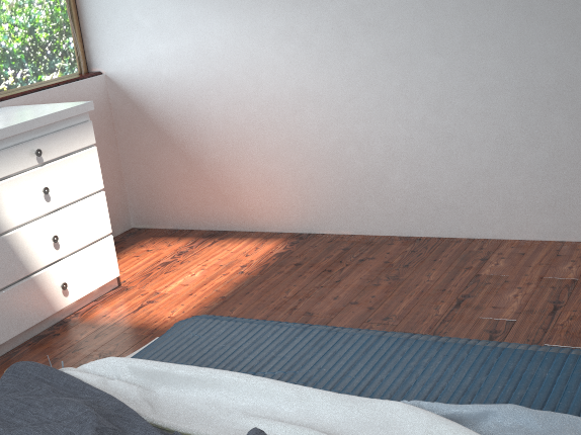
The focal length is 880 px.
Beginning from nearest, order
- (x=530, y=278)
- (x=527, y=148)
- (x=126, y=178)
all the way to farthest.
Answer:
1. (x=530, y=278)
2. (x=527, y=148)
3. (x=126, y=178)

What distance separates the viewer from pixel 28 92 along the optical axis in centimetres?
439

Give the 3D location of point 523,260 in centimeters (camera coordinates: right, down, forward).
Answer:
(97, 17, 378)

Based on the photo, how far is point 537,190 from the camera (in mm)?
3912

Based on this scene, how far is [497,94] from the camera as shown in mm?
3856

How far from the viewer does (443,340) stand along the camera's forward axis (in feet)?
8.06

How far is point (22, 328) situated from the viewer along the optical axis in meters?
3.60

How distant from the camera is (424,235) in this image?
4.24m

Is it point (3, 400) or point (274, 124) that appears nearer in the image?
point (3, 400)

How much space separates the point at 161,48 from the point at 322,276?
1584mm

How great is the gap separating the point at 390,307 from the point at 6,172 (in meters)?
1.60

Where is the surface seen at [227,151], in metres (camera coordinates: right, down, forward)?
(-0.33, -0.35, 4.62)

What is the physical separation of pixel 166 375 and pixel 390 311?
1389mm

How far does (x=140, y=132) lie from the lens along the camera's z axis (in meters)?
4.86

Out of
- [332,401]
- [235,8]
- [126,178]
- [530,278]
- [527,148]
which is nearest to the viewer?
[332,401]

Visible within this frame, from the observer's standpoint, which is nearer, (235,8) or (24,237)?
(24,237)

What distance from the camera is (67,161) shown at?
149 inches

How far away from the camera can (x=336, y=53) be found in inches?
163

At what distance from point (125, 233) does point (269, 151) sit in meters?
1.07

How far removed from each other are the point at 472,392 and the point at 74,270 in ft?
7.14

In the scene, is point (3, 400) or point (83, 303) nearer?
point (3, 400)

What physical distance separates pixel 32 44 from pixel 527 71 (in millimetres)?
2508

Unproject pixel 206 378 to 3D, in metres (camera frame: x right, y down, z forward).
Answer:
(-0.21, 0.39, 2.21)
